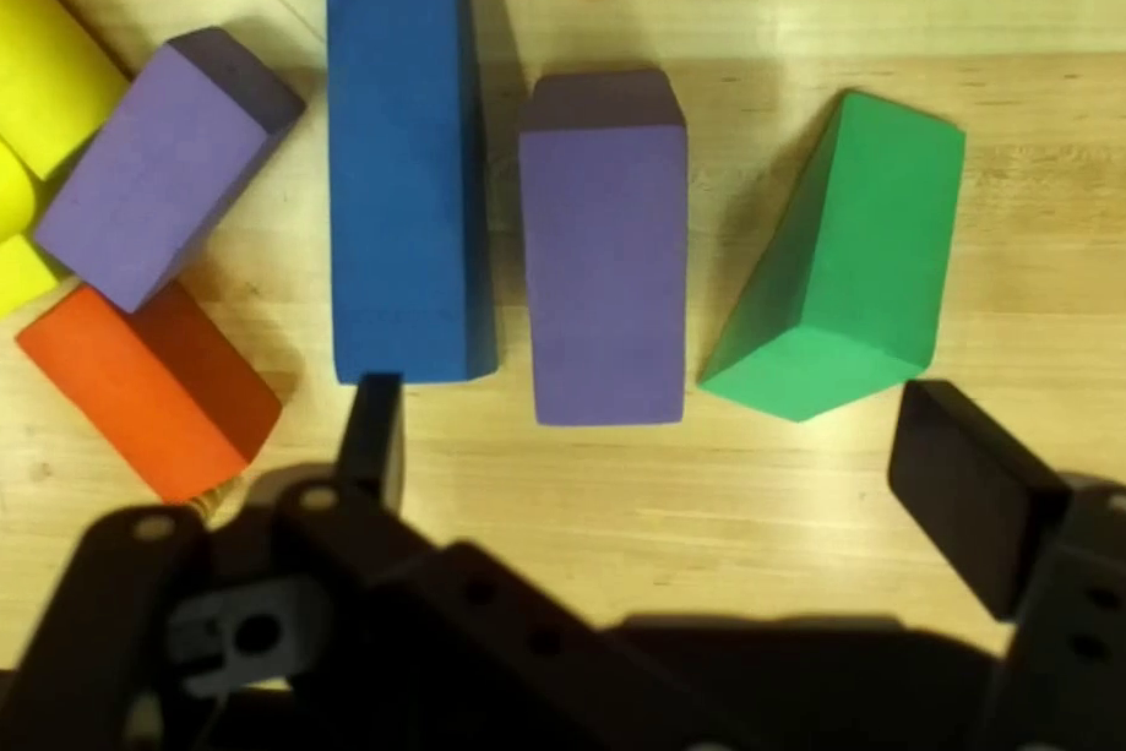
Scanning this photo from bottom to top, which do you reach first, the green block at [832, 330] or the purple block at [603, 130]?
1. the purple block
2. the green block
2
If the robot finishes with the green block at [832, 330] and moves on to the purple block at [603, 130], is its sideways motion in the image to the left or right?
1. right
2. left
2
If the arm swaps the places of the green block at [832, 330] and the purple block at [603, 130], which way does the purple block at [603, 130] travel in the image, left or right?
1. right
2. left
1
